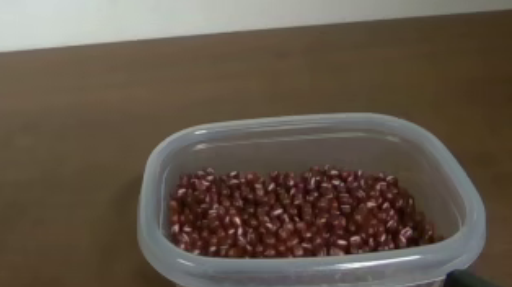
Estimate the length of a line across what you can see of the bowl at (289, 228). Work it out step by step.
Actual size ~ 15.4 cm
Edge pixels: (139, 239), (484, 216)
Apparent size = sqrt((484 - 139)**2 + (239 - 216)**2) = 346 px
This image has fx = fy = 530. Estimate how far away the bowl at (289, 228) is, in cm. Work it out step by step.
Distance from the camera = focal length * actual size / apparent size = 530 * 15.4 / 346 = 23.6 cm
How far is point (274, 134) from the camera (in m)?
0.314
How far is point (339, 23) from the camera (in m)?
0.616
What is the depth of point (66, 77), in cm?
56.2
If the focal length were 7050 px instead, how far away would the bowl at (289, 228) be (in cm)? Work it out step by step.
Distance from the camera = focal length * actual size / apparent size = 7050 * 15.4 / 346 = 313.8 cm
